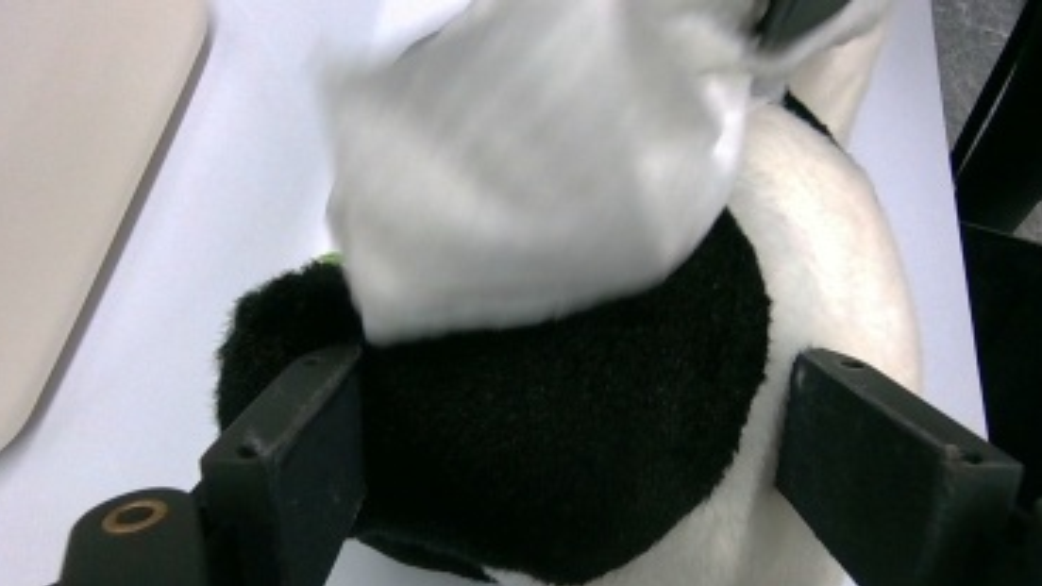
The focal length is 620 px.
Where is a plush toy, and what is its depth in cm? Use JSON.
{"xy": [607, 222], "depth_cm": 10.1}
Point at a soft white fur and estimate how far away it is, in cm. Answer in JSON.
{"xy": [737, 570], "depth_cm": 11.7}
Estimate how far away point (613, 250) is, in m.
0.10
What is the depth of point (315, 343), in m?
0.10
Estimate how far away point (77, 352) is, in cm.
25.3
